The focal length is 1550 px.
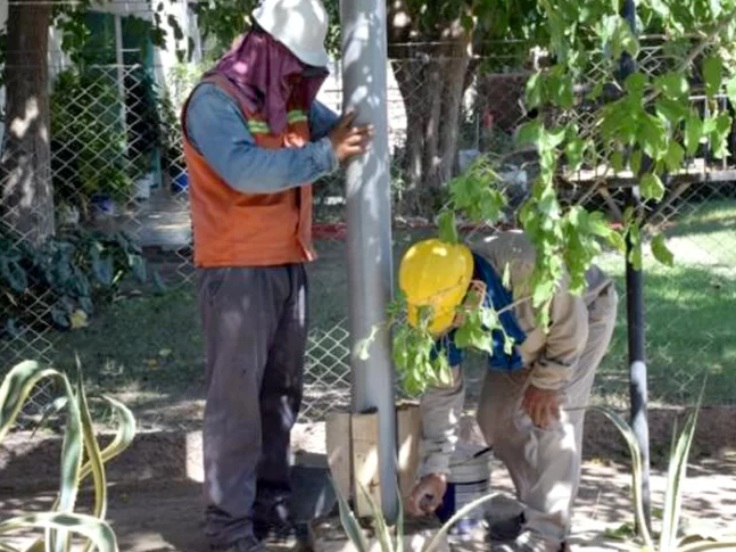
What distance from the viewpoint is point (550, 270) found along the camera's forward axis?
13.2 ft

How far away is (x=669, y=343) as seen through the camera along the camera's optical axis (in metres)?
9.33

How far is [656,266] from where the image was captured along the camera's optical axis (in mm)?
12095

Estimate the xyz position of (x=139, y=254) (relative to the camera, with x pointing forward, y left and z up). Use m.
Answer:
(11.35, 1.68, 0.16)

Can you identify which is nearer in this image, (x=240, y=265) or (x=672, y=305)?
(x=240, y=265)

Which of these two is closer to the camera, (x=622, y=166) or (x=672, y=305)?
(x=622, y=166)

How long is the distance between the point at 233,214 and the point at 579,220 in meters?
1.72

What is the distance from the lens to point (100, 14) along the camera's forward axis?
61.1 ft

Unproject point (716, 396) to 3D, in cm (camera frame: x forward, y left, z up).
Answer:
(778, -175, -61)

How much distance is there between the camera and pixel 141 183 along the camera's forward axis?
15.0 m

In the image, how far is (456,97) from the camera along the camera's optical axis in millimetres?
8143

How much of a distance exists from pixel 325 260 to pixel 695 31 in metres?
6.25

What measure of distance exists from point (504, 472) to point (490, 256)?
2.15 meters

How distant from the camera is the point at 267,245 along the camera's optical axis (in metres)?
5.39

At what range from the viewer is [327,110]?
5718 mm

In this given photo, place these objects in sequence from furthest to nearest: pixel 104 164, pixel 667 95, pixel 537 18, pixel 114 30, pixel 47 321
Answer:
pixel 114 30
pixel 104 164
pixel 47 321
pixel 537 18
pixel 667 95

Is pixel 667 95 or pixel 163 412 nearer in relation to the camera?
pixel 667 95

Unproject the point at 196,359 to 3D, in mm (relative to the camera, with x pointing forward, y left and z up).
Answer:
(9441, 1049, -507)

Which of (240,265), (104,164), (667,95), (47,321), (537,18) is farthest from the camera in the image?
(104,164)

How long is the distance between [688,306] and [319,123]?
559 cm

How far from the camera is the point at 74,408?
3.25 meters

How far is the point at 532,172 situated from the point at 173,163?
379 centimetres

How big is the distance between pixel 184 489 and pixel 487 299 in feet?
8.53
